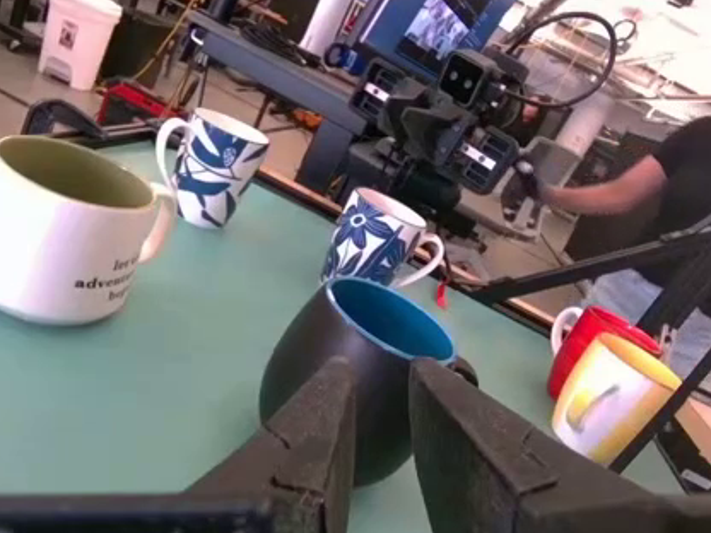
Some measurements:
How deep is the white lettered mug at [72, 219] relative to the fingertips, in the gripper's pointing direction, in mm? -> roughly 206 mm
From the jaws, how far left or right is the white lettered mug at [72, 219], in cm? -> left: 15.7 cm
